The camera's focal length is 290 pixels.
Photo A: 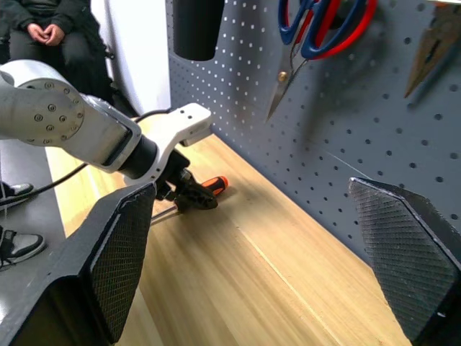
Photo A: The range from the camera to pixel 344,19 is 273 mm.
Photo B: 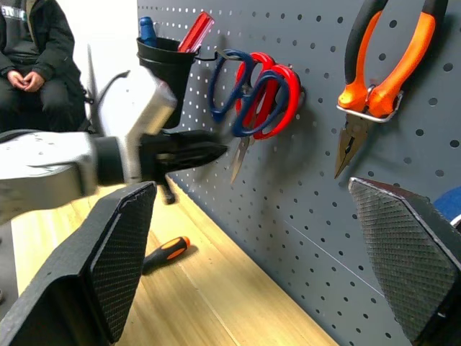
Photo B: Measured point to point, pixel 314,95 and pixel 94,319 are 286 mm apart.
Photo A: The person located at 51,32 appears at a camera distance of 1443 mm.
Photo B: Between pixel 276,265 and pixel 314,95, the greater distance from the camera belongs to pixel 276,265.
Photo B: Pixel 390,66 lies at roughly 231 mm from the camera.
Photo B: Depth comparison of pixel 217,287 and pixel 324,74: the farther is pixel 217,287.
